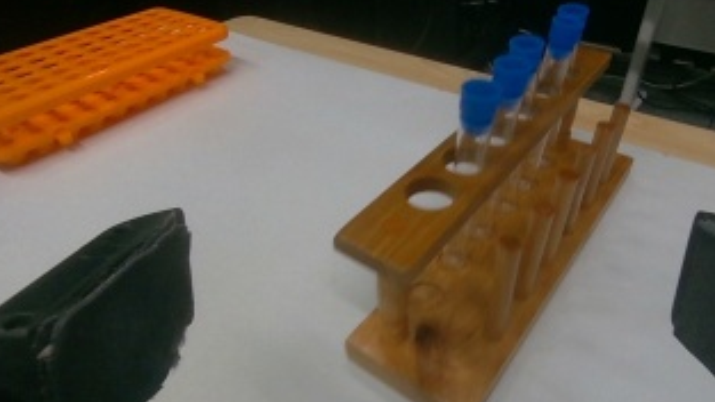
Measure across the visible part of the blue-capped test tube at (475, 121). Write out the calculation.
Physical size ≈ 4.4 cm
Opposite edges: (465, 172), (484, 78)
Size in the image = √((484 - 465)² + (172 - 78)²) = 96 px
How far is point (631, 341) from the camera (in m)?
0.249
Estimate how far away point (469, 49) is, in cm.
184.4
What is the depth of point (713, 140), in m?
0.430
